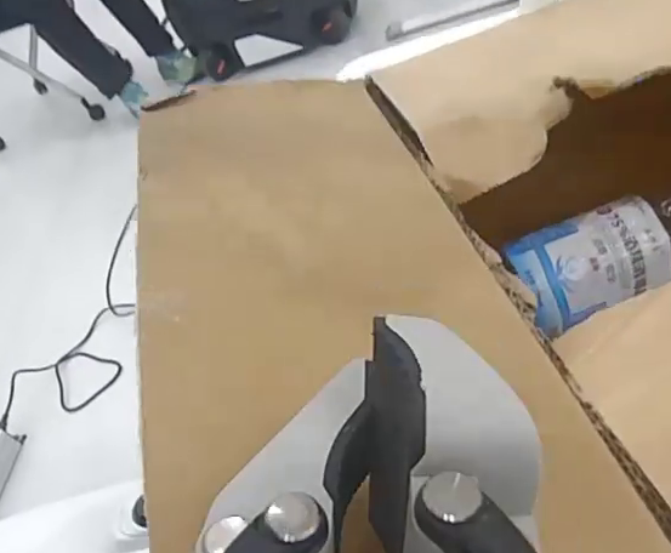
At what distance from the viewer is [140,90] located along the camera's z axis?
226.0 centimetres

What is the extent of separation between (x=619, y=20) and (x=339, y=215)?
18.6 centimetres

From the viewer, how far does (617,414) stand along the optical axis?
0.145 m

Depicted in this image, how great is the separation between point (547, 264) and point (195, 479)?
23.3cm

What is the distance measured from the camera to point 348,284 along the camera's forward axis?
0.193 m

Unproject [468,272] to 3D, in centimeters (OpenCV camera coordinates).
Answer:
(4.1, -0.1, 18.9)

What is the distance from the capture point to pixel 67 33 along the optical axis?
2.105 metres

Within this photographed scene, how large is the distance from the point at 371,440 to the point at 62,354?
1.535m

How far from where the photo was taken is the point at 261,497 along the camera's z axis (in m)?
0.092

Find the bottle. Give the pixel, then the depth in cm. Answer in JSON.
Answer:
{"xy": [608, 250], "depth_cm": 31.1}

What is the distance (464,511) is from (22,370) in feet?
5.350

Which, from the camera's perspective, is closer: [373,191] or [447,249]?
[447,249]

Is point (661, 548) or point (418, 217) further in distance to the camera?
point (418, 217)

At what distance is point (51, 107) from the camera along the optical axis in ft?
8.429

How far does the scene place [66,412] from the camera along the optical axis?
1322 millimetres

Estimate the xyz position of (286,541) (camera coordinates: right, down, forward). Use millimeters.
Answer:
(-8, 38, 79)

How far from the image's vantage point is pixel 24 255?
72.89 inches

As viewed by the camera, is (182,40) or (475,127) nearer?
(475,127)
